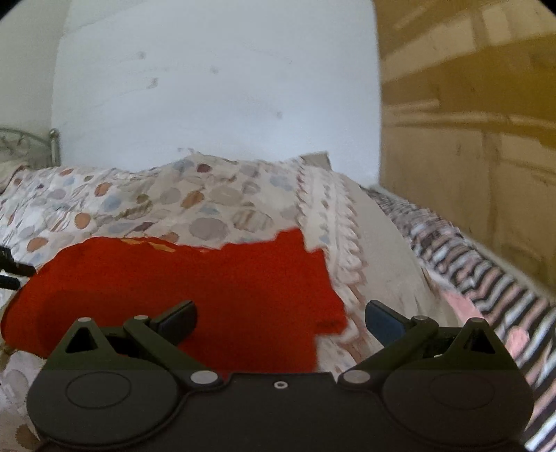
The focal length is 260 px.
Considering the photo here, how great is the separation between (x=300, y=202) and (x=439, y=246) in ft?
1.059

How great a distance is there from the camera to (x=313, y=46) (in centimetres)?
121.1

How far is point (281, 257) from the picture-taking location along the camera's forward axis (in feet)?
1.114

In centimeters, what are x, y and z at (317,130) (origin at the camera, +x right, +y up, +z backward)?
(21.0, 63.4, -139.9)

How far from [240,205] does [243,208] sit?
1.7cm

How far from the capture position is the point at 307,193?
0.618m

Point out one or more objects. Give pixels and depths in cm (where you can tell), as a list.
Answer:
- red garment (195, 285)
- striped cloth (487, 289): 31.4 cm

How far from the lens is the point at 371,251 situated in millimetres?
402

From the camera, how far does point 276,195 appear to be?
0.618 m

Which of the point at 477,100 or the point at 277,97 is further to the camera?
the point at 277,97

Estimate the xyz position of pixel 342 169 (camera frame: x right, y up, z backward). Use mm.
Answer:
(363, 421, -1480)

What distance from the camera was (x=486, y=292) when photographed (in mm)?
310

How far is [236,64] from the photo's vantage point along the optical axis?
4.111 ft

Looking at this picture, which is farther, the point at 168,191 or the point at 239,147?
the point at 239,147

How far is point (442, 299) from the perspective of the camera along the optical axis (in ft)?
0.935

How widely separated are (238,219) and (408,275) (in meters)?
0.339

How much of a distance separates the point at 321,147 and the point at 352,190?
2.862 feet

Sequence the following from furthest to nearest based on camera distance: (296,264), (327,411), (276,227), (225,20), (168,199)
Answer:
(225,20) > (168,199) > (276,227) > (296,264) > (327,411)
